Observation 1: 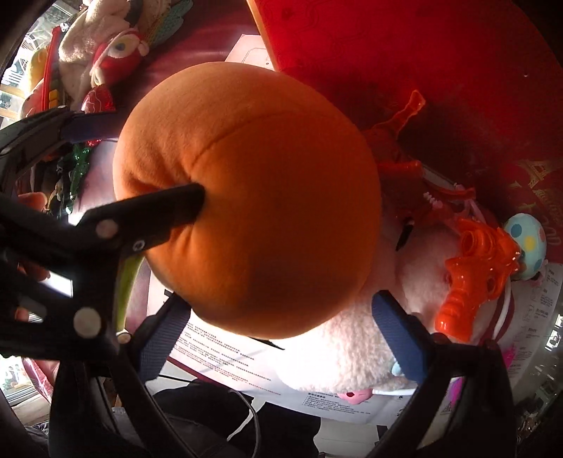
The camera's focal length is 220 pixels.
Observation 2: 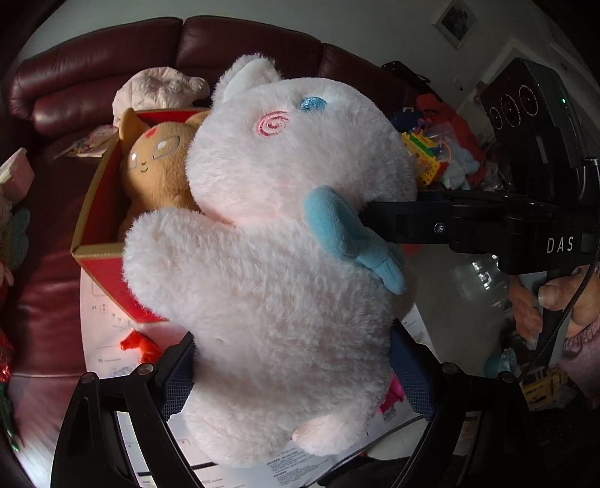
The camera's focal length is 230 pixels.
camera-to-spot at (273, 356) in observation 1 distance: 22.6 cm
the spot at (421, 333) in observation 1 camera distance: 6.9 cm
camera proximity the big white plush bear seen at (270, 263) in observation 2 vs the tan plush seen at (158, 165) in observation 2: the big white plush bear
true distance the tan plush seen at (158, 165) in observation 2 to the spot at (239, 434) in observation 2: 22.2 cm
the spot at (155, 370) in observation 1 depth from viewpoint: 6.7 cm
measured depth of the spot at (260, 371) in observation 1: 22.9 cm
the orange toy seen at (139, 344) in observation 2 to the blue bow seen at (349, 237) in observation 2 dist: 35.1 cm
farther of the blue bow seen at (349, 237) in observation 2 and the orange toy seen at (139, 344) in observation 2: the orange toy
